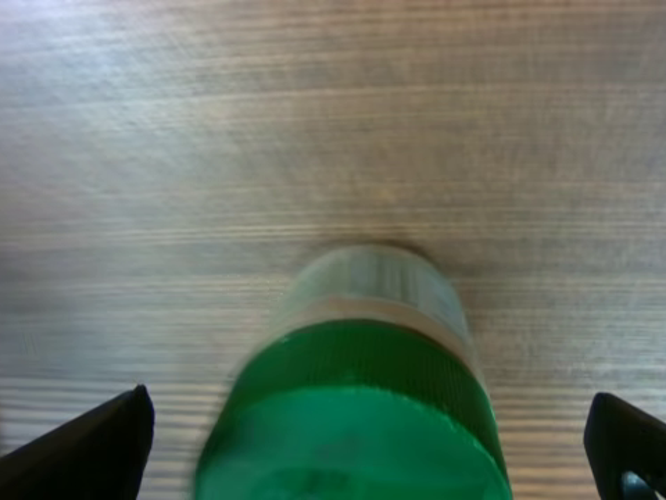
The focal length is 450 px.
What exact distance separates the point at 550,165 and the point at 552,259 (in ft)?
0.107

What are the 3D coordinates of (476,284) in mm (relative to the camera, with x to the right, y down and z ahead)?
(52, 12, 158)

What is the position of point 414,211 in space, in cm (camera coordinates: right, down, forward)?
(2.8, -1.3, 15.2)

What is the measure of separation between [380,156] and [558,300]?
3.23 inches

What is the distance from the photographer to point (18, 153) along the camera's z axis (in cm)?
16.6

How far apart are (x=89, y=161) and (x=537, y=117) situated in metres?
0.152

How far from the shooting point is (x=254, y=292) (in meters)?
0.171

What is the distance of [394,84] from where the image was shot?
0.459 ft

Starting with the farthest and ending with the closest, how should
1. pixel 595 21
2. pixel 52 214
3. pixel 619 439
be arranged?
1. pixel 52 214
2. pixel 595 21
3. pixel 619 439

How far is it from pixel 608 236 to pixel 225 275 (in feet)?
0.448

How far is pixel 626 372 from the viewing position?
161 mm

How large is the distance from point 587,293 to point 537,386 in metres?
0.042

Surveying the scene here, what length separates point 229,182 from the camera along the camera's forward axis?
0.520 feet

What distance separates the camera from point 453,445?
0.077m

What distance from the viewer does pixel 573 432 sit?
172 mm

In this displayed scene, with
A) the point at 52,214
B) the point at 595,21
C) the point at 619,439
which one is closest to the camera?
the point at 619,439

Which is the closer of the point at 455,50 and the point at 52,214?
the point at 455,50

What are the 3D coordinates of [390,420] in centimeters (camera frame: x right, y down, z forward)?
(1.0, 3.0, 7.8)

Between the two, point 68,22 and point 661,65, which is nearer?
point 661,65

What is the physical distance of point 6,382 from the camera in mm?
203

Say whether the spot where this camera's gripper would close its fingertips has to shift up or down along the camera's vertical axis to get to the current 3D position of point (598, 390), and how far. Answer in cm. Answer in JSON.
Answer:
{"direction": "down", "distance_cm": 2.0}

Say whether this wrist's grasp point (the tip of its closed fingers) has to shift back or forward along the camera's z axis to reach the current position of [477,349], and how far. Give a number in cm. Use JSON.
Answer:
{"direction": "forward", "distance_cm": 7.2}

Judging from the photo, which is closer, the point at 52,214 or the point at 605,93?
the point at 605,93

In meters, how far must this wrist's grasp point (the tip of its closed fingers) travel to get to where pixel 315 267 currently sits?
0.072

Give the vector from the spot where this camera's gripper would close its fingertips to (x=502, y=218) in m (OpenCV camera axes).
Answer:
(0.050, -0.045, 0.054)

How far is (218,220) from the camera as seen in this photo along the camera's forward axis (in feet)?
0.537

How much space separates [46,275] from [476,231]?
0.536 feet
